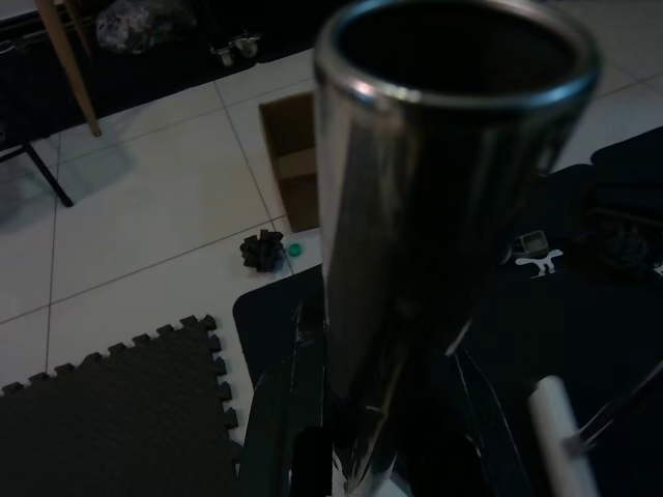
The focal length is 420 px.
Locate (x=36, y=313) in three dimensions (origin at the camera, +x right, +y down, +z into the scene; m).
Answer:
(-0.706, 0.148, 0.973)

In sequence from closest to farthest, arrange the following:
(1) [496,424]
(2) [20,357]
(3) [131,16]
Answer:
(1) [496,424] → (2) [20,357] → (3) [131,16]

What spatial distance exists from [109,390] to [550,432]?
0.802m

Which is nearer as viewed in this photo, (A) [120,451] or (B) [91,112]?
(A) [120,451]

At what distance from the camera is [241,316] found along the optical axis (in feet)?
2.924

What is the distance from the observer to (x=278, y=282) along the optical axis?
931 mm

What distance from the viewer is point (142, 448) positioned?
74.7 centimetres

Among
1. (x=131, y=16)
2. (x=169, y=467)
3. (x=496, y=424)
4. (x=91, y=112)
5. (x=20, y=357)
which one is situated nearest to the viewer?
(x=496, y=424)

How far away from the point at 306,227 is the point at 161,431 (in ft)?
1.701

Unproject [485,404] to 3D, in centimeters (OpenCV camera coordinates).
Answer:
(2.3, 2.4, 6.5)

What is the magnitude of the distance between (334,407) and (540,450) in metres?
0.757

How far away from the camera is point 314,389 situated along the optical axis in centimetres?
6.5

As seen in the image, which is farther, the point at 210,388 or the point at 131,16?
the point at 131,16

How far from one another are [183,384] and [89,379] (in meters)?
0.206

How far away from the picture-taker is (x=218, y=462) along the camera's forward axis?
720 millimetres

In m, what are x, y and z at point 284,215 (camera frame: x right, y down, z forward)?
(-0.132, -0.086, 1.053)

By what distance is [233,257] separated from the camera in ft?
3.262

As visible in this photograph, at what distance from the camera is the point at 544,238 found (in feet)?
2.856

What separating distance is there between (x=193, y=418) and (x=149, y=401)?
100mm

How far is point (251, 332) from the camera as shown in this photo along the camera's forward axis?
0.865m

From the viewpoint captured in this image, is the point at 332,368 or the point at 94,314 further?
the point at 94,314

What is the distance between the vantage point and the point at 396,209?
46 millimetres

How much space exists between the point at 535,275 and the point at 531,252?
2.02 inches
